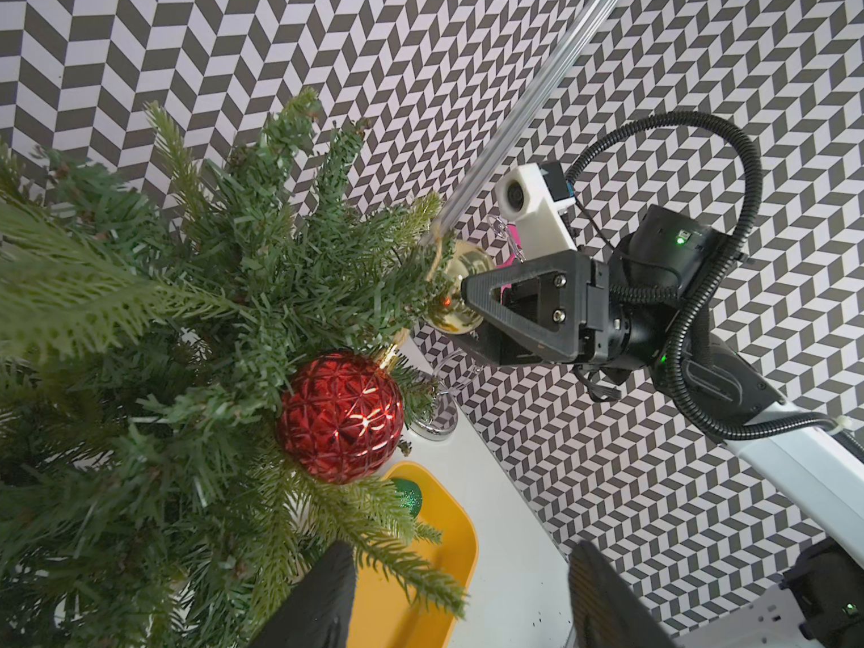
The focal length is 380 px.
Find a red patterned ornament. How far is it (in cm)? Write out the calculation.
Location: (341, 421)
Opposite edges: (295, 374), (388, 458)
Span in pixels = sqrt((388 - 295)^2 + (458 - 374)^2) = 125 px
Real span: about 5.1 cm
Distance = focal length * real span / span in pixels = 380 * 5.1 / 125 = 15.5 cm
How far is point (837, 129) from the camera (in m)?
0.523
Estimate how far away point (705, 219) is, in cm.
61.7
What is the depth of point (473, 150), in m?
0.743
